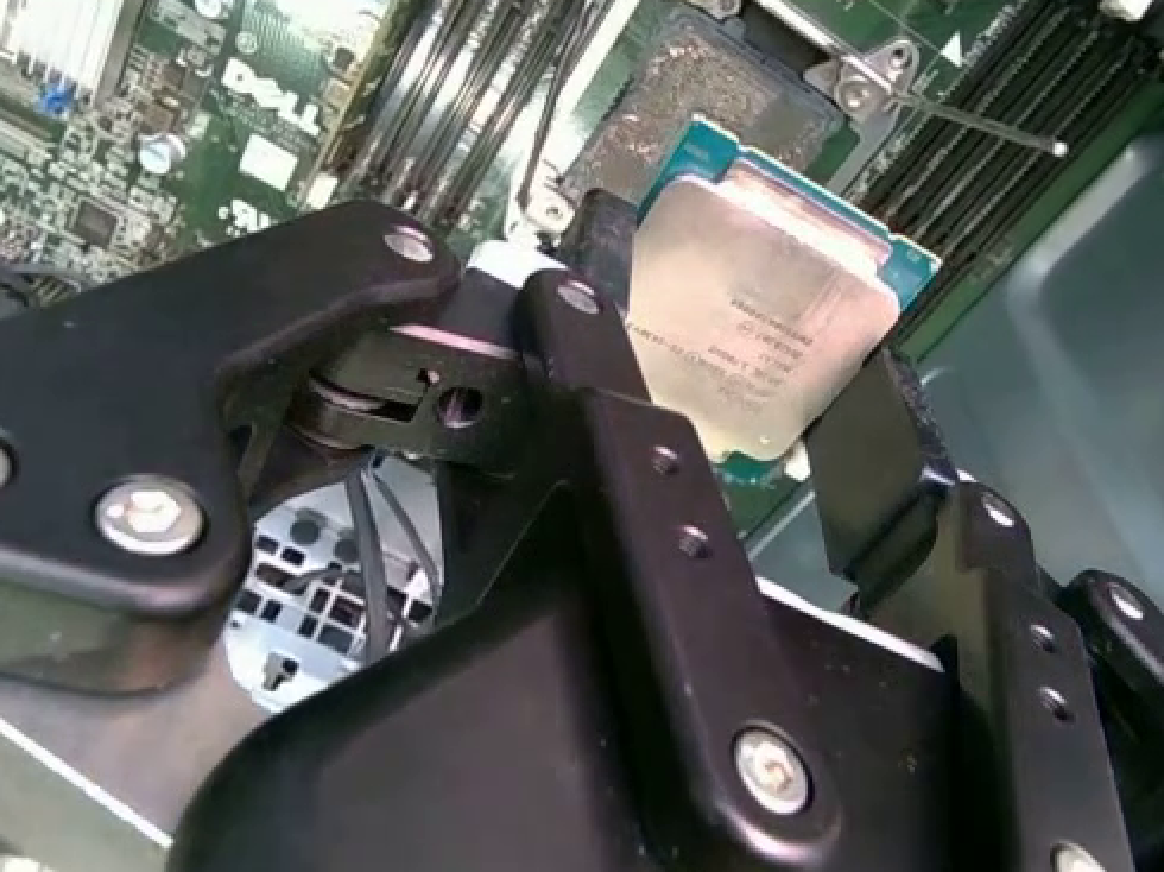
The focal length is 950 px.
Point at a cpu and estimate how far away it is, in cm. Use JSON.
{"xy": [756, 310], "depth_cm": 14.6}
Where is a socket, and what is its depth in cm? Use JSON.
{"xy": [718, 84], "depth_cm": 23.3}
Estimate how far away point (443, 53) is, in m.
0.232
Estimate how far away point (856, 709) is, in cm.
8.1
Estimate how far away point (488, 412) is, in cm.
10.6
